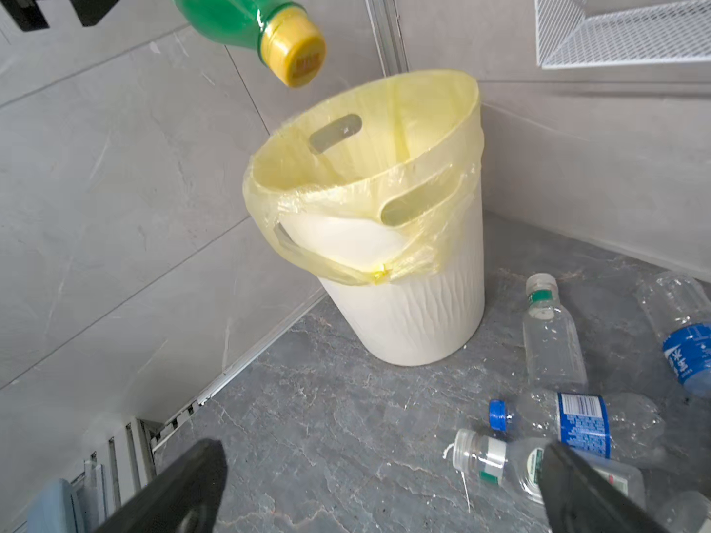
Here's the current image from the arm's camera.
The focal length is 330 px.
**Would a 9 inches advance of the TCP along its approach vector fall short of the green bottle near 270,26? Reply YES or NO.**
NO

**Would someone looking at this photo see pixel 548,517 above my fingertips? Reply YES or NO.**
NO.

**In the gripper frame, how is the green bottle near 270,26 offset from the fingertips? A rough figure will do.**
The gripper should go 5 centimeters to the left, 11 centimeters up and 13 centimeters forward.

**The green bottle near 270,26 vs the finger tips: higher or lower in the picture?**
In the picture, the green bottle near 270,26 appears higher than the finger tips.

